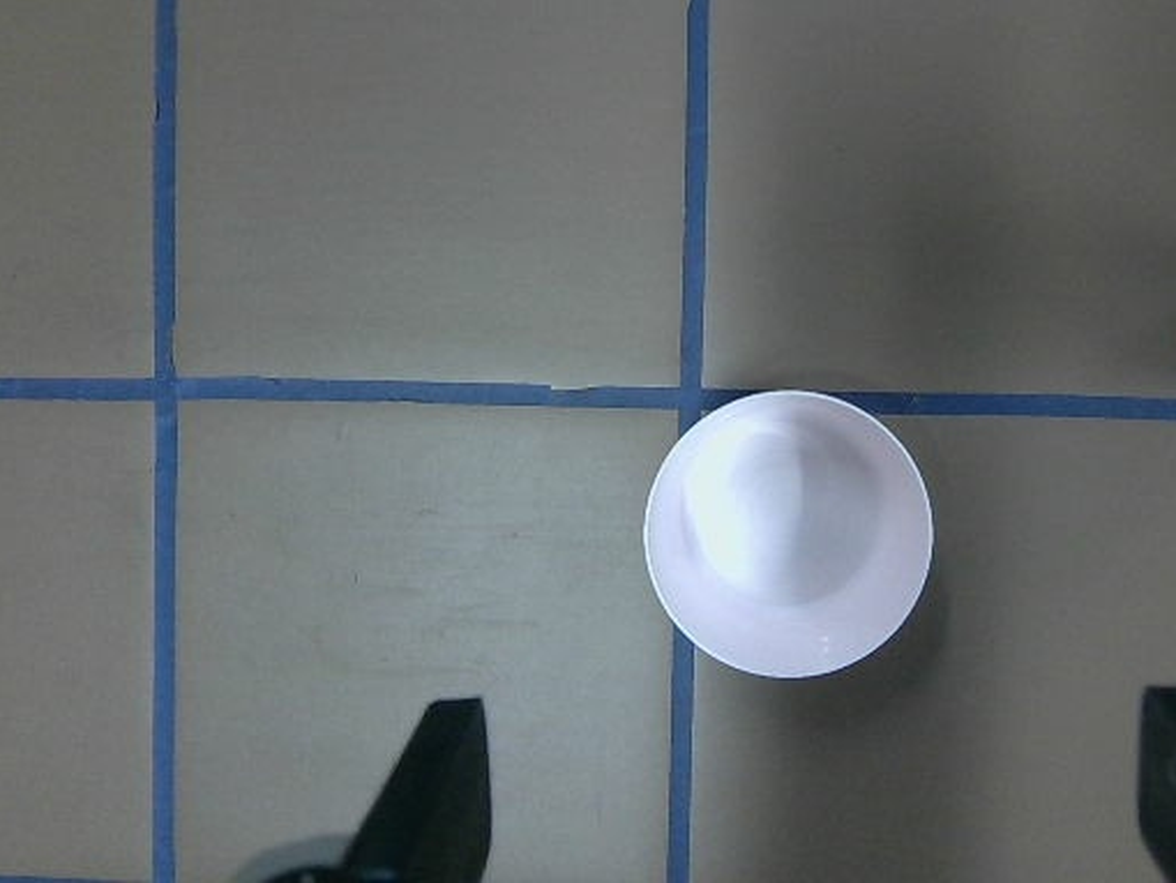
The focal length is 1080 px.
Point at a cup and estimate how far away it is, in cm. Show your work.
Position in the image: (787, 512)
Edge pixels: (646, 534), (932, 534)
Size in pixels = 932 − 646 = 286 px
Physical size ≈ 11.9 cm
Distance from the camera = focal length × physical size ÷ size in pixels = 1080 × 11.9 ÷ 286 = 44.9 cm
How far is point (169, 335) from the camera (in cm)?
49.1
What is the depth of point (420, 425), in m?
0.49
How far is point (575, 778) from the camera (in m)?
0.50
